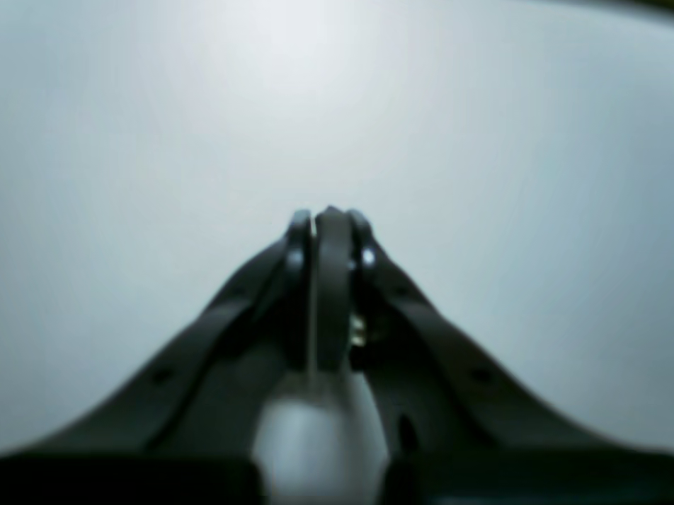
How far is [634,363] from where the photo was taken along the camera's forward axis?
14.0cm

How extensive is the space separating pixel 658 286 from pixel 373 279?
0.114 meters

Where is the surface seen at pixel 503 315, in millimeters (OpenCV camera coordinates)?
(57, 22, 134)

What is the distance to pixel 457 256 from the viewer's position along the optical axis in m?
0.130

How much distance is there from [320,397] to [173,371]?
73mm

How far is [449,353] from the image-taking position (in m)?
0.068

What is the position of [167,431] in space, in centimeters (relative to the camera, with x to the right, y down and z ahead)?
(-2.4, 2.5, 5.2)

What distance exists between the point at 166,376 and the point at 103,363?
0.238ft

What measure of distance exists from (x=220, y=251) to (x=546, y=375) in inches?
4.71

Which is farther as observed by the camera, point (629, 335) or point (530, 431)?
point (629, 335)

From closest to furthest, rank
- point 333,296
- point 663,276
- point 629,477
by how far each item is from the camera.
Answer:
point 629,477
point 333,296
point 663,276

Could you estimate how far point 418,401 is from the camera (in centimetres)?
7.4

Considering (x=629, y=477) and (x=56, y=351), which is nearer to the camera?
(x=629, y=477)

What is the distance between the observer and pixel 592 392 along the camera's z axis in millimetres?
139

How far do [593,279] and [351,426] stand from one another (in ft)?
0.322

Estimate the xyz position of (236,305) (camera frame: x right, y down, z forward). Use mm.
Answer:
(-21, 11, 81)

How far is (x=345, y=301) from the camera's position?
0.098 metres

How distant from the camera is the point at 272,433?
0.127 m

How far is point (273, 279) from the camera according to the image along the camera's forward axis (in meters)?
0.093

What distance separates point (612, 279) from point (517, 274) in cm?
3.5

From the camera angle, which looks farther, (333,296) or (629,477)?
(333,296)

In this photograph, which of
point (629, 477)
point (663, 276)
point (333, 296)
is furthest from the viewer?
point (663, 276)

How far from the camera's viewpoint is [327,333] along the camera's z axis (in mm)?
98
